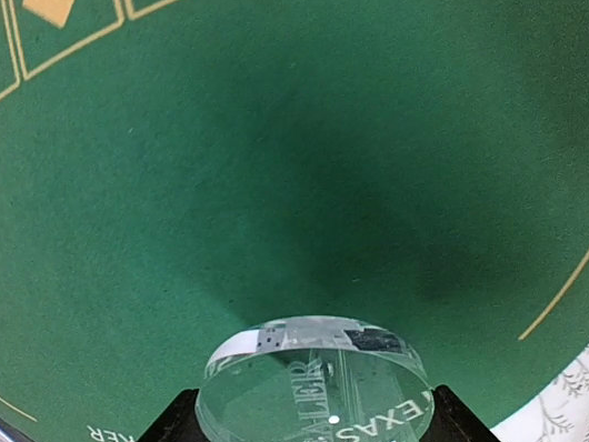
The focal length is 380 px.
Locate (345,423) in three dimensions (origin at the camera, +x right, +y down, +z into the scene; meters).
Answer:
(0.014, 0.057, 0.096)

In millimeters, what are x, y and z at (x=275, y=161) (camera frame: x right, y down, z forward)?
(-5, -17, 105)

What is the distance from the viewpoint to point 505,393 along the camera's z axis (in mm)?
129

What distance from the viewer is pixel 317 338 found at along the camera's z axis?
86 mm

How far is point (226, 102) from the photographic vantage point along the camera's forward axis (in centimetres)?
10.1

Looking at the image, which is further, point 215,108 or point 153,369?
point 153,369

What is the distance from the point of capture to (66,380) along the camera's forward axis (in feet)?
0.454

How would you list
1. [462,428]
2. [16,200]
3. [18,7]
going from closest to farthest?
[462,428], [18,7], [16,200]

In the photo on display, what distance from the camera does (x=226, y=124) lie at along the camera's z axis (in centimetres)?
10.3

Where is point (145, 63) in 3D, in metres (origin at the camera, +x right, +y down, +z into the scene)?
(-0.044, -0.045, 0.098)

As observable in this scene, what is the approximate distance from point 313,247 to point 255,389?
4.5 cm

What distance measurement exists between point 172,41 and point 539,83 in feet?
0.361

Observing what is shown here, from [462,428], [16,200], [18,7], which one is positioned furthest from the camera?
[16,200]

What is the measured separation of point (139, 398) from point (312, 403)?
86 millimetres

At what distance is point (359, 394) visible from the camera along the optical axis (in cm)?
9.1

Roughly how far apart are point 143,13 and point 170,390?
133 mm

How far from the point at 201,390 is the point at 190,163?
0.063 meters

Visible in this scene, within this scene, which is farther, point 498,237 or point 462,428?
point 498,237

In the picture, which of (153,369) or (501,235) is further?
(153,369)

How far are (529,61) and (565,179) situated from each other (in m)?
0.040

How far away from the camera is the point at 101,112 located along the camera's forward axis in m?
0.103

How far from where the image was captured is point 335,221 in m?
0.110

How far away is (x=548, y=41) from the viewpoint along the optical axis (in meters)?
0.089
